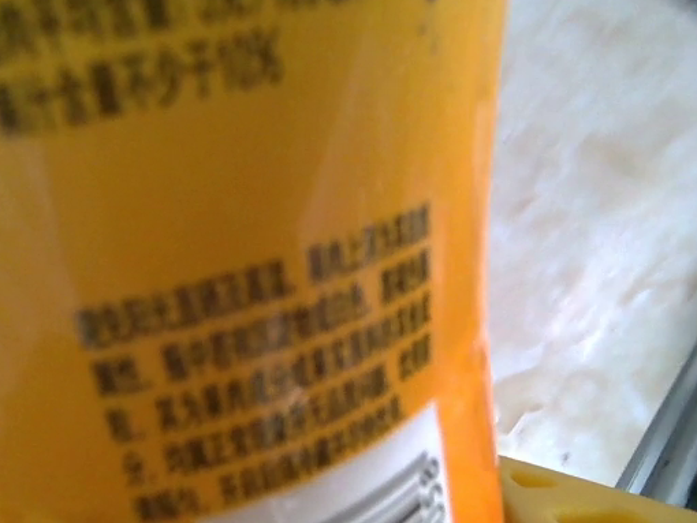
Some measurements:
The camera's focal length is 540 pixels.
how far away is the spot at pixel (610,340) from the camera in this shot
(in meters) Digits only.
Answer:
0.340
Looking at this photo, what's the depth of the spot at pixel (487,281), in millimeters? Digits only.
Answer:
335
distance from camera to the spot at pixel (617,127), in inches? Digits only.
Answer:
15.6
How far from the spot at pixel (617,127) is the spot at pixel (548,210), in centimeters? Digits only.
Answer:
9.2
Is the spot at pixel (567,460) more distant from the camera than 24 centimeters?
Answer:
Yes.
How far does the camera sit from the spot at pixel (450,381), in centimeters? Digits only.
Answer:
6.2
